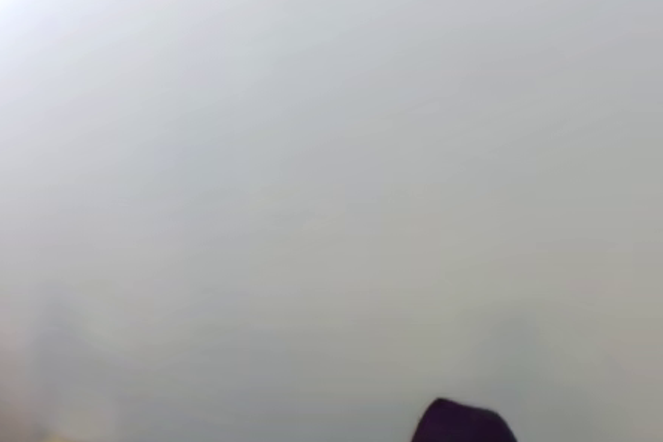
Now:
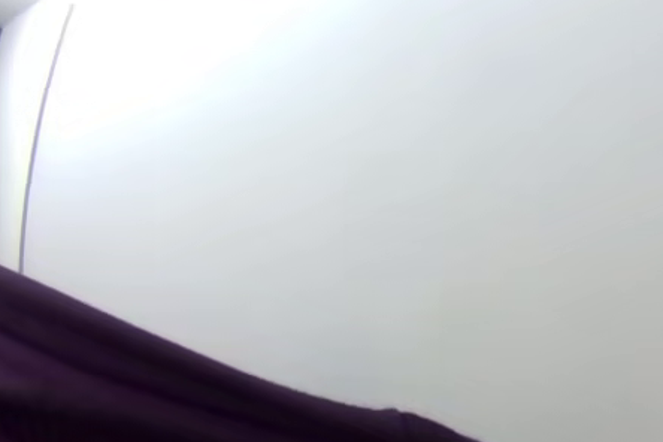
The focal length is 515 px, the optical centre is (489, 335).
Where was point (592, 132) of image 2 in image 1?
out of view
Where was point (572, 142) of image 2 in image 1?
out of view
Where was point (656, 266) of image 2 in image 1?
out of view
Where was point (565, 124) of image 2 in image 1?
out of view
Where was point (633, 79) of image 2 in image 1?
out of view
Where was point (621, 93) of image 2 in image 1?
out of view
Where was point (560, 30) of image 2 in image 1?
out of view
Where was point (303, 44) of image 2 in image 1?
out of view
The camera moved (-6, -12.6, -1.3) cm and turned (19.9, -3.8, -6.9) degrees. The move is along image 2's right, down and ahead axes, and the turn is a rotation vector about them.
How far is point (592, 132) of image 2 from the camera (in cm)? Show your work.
Same point in image 1: out of view, so can't triangulate
Estimated depth ~ 38.7 cm
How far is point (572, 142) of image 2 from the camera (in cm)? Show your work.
Same point in image 1: out of view, so can't triangulate
Estimated depth ~ 39.0 cm
